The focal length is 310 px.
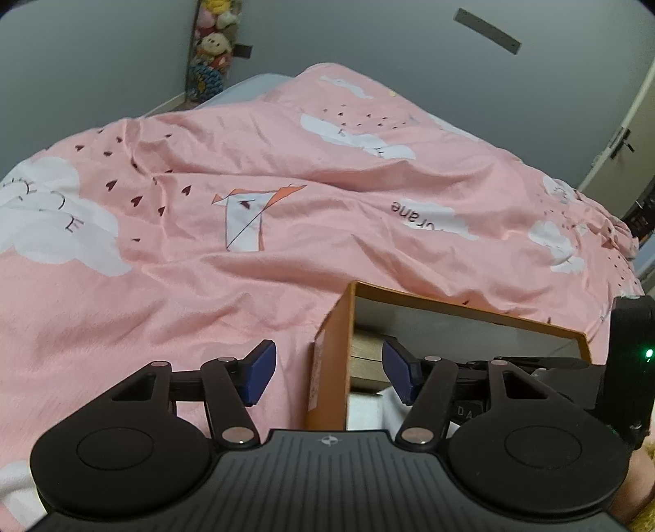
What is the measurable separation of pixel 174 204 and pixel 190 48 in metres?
1.723

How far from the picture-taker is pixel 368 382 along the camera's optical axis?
0.775ft

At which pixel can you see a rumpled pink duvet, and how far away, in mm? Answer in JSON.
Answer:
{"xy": [287, 212], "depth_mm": 357}

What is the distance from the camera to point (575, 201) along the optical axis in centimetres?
83.6

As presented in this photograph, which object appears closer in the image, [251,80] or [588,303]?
[588,303]

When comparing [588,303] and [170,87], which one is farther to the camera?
[170,87]

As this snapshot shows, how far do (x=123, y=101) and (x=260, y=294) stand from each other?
1462mm

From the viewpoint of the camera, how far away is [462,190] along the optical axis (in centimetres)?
49.1

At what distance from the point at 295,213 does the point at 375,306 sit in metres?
0.180

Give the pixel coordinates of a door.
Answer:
(630, 134)

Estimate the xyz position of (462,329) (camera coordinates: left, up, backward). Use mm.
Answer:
(-122, -50, -256)

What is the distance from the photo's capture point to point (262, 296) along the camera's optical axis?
0.301 m

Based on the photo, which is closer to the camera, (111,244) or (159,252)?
(111,244)

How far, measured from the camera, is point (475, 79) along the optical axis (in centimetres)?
135.6

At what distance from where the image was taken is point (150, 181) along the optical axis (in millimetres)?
313

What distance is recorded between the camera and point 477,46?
1.215 meters

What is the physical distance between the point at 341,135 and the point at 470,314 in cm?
41.3

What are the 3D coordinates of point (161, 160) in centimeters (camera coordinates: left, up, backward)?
(21.4, 14.6, -33.1)

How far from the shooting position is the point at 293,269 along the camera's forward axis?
317 mm
